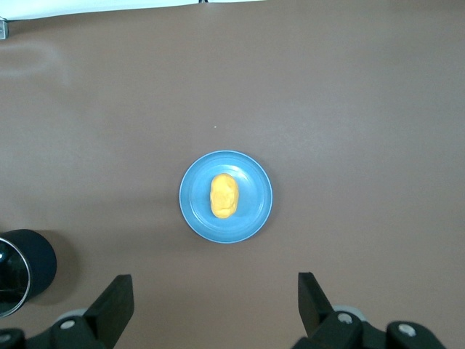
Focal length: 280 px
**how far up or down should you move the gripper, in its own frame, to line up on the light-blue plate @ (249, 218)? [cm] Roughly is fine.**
down: 8

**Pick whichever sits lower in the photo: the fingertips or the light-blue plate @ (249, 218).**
the fingertips

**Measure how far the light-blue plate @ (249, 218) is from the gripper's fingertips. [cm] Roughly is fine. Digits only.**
45

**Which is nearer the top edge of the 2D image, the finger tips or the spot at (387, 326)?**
the finger tips

